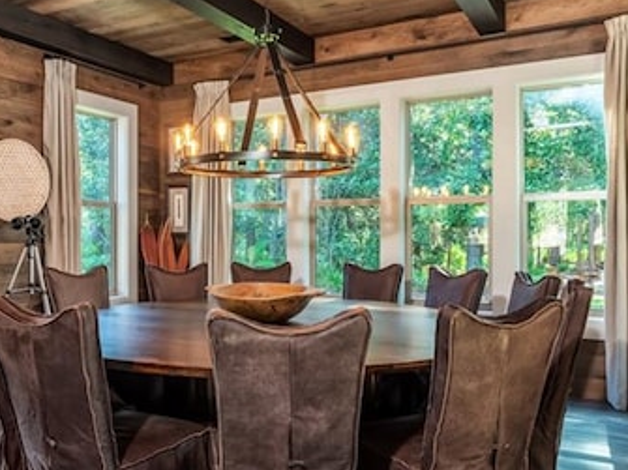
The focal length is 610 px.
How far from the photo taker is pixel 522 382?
1.82m

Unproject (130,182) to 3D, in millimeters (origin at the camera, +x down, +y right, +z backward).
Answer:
(-469, -1656, -5346)

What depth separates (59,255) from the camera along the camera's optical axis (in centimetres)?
445

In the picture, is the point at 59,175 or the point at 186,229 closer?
the point at 59,175

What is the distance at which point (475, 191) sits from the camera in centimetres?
461

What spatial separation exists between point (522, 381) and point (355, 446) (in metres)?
0.52

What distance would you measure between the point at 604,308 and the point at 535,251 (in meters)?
0.58

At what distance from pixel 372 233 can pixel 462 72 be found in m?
1.37

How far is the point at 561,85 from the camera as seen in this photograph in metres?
4.38

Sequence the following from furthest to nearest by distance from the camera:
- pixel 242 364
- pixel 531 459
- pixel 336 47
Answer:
pixel 336 47, pixel 531 459, pixel 242 364

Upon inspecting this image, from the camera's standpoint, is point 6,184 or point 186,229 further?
point 186,229

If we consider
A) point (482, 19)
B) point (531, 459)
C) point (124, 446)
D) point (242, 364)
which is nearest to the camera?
point (242, 364)

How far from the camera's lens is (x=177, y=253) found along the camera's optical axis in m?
5.57

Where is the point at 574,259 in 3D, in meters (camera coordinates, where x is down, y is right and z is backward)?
(0.17, 1.76, -4.34)

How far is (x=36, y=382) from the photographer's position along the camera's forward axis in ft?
5.69

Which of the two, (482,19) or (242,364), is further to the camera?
(482,19)

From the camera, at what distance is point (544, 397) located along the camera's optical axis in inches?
90.3

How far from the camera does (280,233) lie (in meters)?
5.26

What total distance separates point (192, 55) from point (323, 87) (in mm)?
1235

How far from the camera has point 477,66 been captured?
4.53 metres

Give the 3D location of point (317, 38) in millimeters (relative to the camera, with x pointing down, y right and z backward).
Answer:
(-1583, 13, -4966)

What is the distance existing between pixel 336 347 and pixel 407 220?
10.8 ft

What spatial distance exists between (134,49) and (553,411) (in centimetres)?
427
